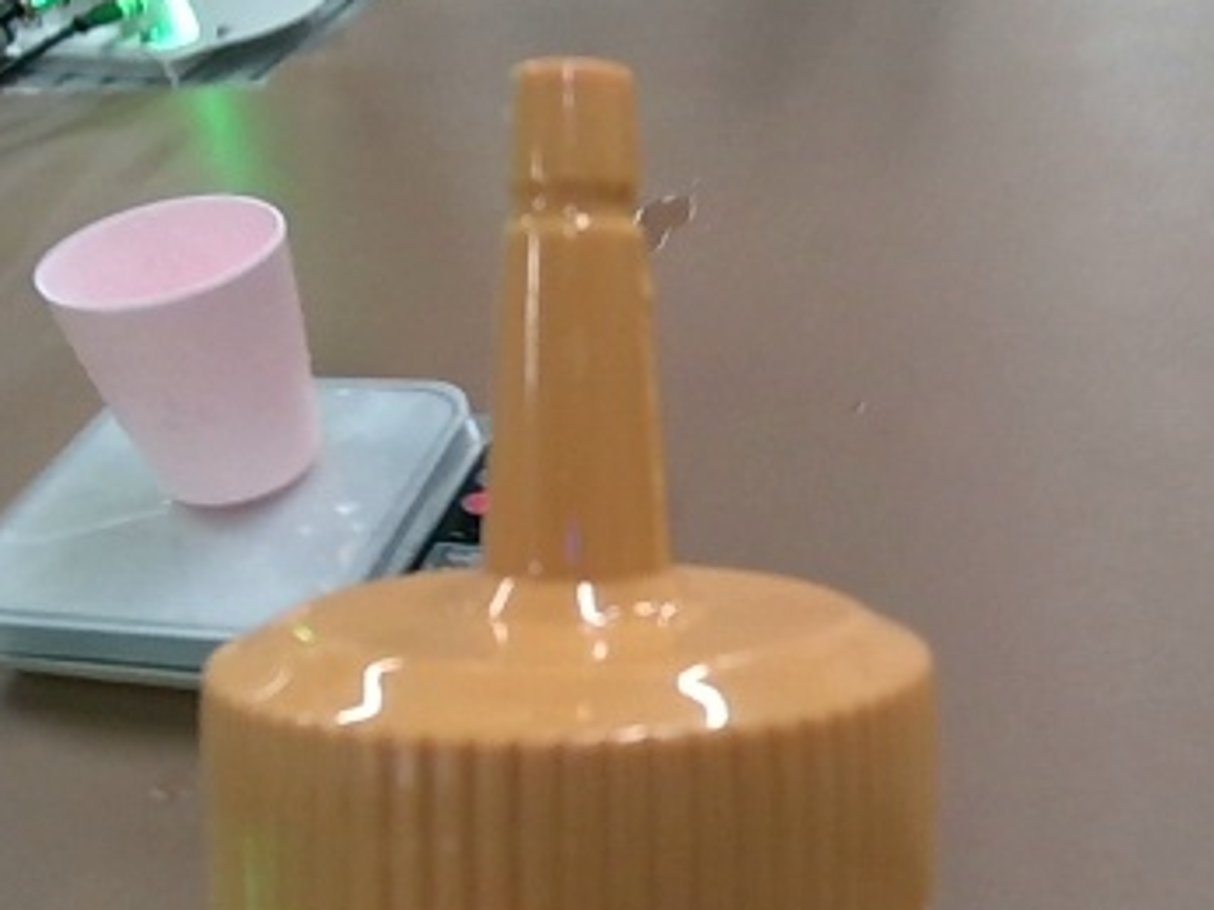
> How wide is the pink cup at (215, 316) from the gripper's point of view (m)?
0.065 metres.
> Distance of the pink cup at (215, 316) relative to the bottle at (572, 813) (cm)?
36.3 centimetres.
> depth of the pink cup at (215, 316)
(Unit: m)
0.402 metres.
